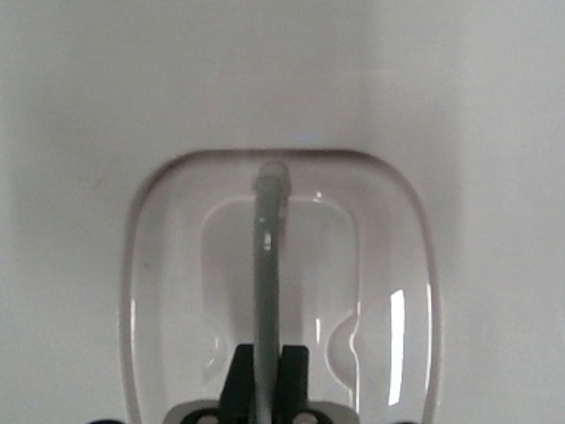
**How far does the camera sit from the upright grey handle located at (267, 265), in m?**
0.182

**What depth would a depth sensor at the camera report for point (453, 156), in m?**
0.194

**How far back from the lens is point (280, 374), in m?**
0.147

**What's the distance between point (8, 170) and the upright grey handle located at (267, 265), in m?**
0.096

